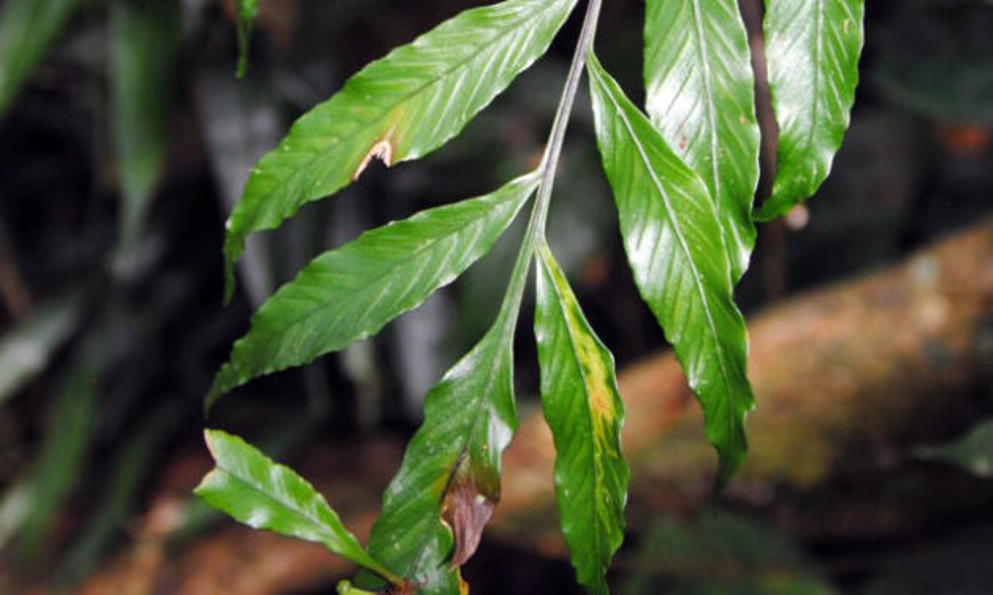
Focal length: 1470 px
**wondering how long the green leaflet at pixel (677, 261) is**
9.5 cm, roughly.

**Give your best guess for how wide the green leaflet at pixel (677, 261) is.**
My estimate is 2.1 cm.

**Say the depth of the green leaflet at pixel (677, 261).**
Maybe 32.8 cm.

